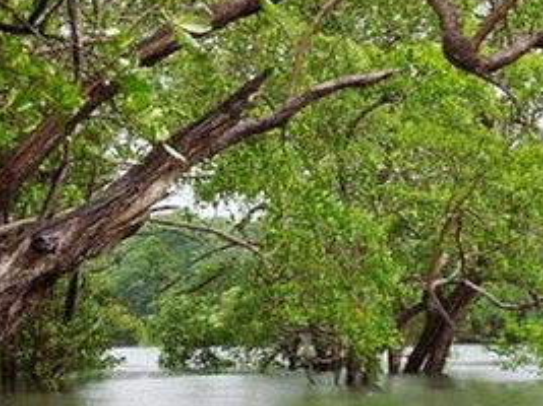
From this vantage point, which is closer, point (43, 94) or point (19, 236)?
point (43, 94)

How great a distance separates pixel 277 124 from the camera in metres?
10.7

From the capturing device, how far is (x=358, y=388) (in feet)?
60.9

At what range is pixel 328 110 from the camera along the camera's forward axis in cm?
1580

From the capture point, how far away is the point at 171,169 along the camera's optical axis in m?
10.2

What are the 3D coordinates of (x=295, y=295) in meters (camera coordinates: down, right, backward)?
(1.16, 0.31, -16.10)

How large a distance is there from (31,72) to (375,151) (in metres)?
13.0

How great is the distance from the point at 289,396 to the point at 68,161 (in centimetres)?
593

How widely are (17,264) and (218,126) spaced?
6.31 ft

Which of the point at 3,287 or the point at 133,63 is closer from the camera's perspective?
the point at 133,63

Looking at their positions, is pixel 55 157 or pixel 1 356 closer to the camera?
pixel 55 157

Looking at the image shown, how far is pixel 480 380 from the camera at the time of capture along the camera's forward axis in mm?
21532

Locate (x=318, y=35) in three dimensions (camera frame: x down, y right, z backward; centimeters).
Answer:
(-163, 46, -1233)

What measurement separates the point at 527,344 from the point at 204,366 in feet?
39.6

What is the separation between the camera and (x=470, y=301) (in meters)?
21.7

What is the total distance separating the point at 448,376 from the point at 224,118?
44.3ft

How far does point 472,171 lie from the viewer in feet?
57.3

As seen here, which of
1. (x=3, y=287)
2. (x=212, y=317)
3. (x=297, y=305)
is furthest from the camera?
(x=212, y=317)

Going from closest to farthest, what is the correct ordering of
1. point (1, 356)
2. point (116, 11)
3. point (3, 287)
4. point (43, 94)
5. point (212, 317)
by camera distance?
1. point (43, 94)
2. point (3, 287)
3. point (116, 11)
4. point (1, 356)
5. point (212, 317)

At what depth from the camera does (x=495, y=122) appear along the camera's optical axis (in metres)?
19.1

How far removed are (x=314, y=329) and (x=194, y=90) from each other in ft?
24.7

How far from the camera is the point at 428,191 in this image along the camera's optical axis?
18.4 meters

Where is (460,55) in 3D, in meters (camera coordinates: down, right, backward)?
(-0.98, 1.26, -8.44)
